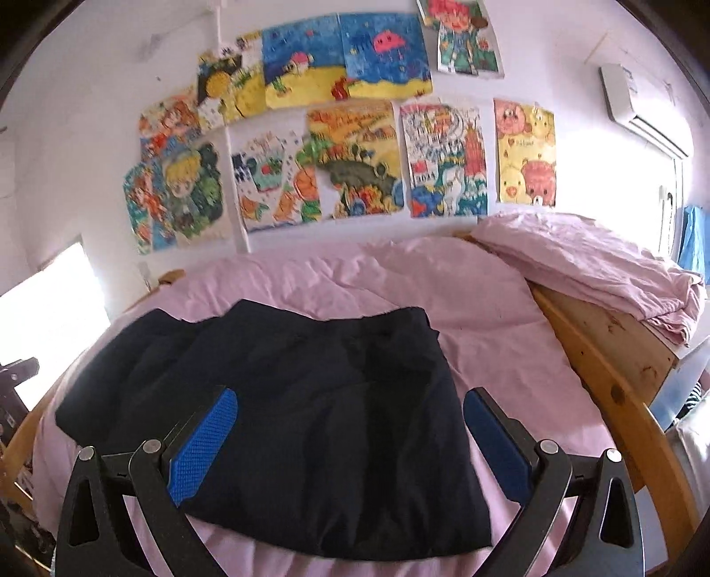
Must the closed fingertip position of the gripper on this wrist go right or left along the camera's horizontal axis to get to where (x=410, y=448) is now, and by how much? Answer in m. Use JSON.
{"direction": "right", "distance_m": 0.040}

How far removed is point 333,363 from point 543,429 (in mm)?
242

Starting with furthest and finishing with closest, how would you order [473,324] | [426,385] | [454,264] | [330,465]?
[454,264] > [473,324] > [426,385] > [330,465]

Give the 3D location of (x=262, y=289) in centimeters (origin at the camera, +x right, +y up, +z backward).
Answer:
(-21.4, 4.6, -63.9)

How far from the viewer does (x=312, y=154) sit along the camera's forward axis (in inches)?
28.62

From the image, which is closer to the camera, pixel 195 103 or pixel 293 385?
pixel 293 385

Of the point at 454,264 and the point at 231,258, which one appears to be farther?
the point at 231,258

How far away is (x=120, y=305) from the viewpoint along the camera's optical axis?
1.023m

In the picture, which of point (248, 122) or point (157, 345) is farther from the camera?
point (248, 122)

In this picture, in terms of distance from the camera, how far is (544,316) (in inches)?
15.11

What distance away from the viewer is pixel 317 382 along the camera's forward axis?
228mm

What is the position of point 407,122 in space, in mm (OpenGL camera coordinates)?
(168, 555, -666)

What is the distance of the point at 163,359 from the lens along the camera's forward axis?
256 millimetres

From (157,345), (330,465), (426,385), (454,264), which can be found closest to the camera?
(330,465)

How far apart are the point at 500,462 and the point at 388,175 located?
0.817 meters

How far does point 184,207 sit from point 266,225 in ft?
1.108

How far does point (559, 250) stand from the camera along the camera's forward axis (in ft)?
1.307

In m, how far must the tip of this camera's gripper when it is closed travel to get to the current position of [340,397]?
0.096

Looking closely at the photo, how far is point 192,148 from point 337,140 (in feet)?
1.652

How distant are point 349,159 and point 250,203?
0.342 m

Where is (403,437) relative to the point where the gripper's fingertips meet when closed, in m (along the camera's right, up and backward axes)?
(0.036, -0.055, -0.047)

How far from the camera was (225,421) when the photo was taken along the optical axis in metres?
0.097

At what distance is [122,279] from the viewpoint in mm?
956

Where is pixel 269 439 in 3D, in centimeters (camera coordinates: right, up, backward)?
(-6.0, -9.6, -17.9)

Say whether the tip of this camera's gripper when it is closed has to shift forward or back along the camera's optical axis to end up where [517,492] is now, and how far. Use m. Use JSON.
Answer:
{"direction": "back", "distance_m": 0.071}

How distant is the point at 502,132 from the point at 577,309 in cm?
65.6

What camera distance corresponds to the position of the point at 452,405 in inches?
7.64
